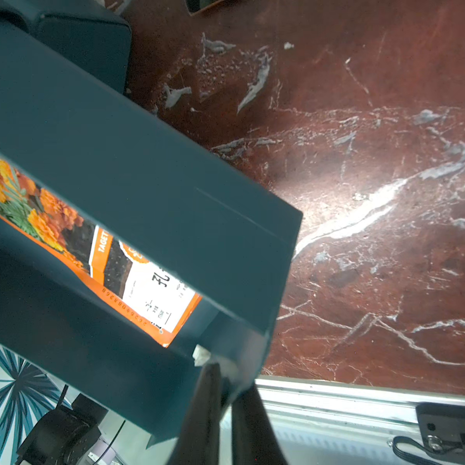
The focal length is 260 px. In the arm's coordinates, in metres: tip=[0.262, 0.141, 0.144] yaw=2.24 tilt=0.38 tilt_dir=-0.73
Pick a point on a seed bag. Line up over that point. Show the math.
Seed bag: pixel (83, 241)
Spot straight below the gripper: (290, 210)
Error right in the image ≈ -0.112 m
Error up in the image ≈ 0.003 m
Image right, in the arm's axes = (cos(yaw), sin(yaw)) = (cos(2.24), sin(2.24)) = (-0.620, 0.784)
Image up, in the arm's axes = (-sin(yaw), cos(yaw)) = (-0.784, -0.620)
Move = error right · image right + error up · image up = -0.112 · (-0.620, 0.784) + 0.003 · (-0.784, -0.620) = (0.067, -0.090) m
Goal = tip + move = (0.262, 0.141) + (0.067, -0.090) = (0.329, 0.051) m
Distance to move = √(0.067² + (-0.090)²) = 0.112 m
Lined up before moving (within 0.02 m)? 0.112 ≥ 0.02, so no
